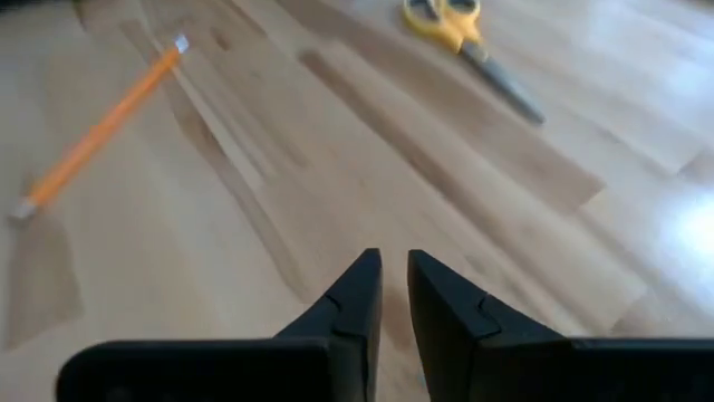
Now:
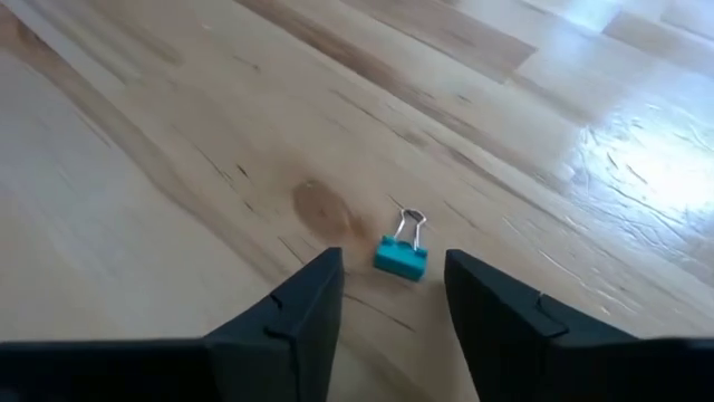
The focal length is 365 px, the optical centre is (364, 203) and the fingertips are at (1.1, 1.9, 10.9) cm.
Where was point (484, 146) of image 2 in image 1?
[538, 278]
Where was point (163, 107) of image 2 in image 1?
[292, 207]
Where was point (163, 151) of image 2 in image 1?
[290, 246]
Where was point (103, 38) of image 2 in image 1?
[253, 138]
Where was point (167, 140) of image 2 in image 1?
[294, 236]
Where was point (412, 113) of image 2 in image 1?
[480, 240]
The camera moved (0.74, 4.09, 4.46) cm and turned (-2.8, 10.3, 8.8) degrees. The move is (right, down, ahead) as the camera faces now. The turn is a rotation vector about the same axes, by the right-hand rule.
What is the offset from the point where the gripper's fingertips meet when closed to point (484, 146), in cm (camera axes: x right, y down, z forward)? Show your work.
In image 1: (538, 278)
Lens distortion: small
With the camera's turn undone = (538, 278) rotated by (2.8, -10.3, -8.8) degrees = (470, 235)
Shift in y = 235 - 146 = 89 px
Pixels from centre = 235 - 203 = 32 px
Depth = (focal length × move down - pixels from centre × move ahead) / shift = (365 × 4.09 - 32 × 4.46) / 89 = (1492.85 - 142.72) / 89 = 1350.13 / 89 = 15.2 cm
Right of the camera = (x - centre x) × depth / focal length = (484 - 364) × 15.2 / 365 = 5.0 cm
Down from the camera = (y - centre y) × depth / focal length = (146 - 203) × 15.2 / 365 = -2.4 cm
From the fingertips = (right, down, depth) - fingertips = (5.0, -2.4, 15.2) - (1.1, 1.9, 10.9) = (3.9, -4.3, 4.3) cm
Between the fingers? no
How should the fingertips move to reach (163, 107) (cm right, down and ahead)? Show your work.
In image 1: (292, 207)
Lens distortion: small
With the camera's turn undone = (292, 207) rotated by (2.8, -10.3, -8.8) degrees = (221, 206)
Shift in y = 206 - 107 = 99 px
Pixels from centre = 206 - 203 = 3 px
Depth = (focal length × move down - pixels from centre × move ahead) / shift = (365 × 4.09 - 3 × 4.46) / 99 = (1492.85 - 13.38) / 99 = 1479.47 / 99 = 14.9 cm
Right of the camera = (x - centre x) × depth / focal length = (163 - 364) × 14.9 / 365 = -8.2 cm
Down from the camera = (y - centre y) × depth / focal length = (107 - 203) × 14.9 / 365 = -3.9 cm
From the fingertips = (right, down, depth) - fingertips = (-8.2, -3.9, 14.9) - (1.1, 1.9, 10.9) = (-9.3, -5.8, 4.0) cm
Between the fingers? no
